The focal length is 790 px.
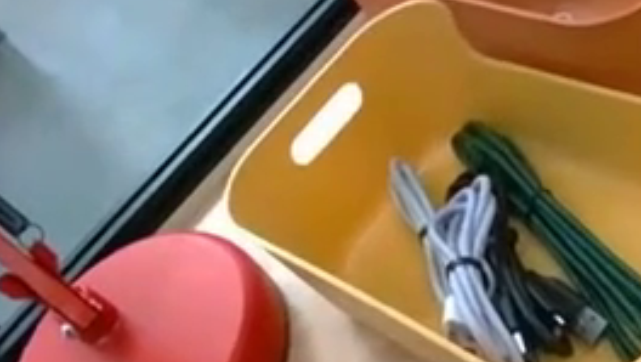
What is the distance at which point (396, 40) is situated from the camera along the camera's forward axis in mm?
376

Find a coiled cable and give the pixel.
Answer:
[469,256]

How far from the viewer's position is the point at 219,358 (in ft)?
1.157

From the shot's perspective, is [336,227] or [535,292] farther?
[336,227]

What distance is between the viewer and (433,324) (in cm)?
34.0

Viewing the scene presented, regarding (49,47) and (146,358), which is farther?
(49,47)

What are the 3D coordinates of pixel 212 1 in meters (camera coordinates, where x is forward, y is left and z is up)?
(2.677, 0.330, 0.563)

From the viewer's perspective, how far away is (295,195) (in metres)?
0.369

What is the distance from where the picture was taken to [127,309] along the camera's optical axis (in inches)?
15.82

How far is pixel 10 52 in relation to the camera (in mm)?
3014

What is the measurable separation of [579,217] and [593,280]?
0.144ft

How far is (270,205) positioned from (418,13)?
0.363 feet

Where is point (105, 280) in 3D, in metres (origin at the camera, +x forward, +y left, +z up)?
(0.425, 0.110, -0.053)

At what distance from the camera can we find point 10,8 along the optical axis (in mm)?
3259

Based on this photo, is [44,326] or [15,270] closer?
[15,270]

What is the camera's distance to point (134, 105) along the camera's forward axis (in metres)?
2.429

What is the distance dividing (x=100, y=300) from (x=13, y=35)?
9.608 feet

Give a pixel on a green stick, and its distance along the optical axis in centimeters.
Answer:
(583,258), 31.2 centimeters

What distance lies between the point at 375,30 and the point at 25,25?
298.7 cm
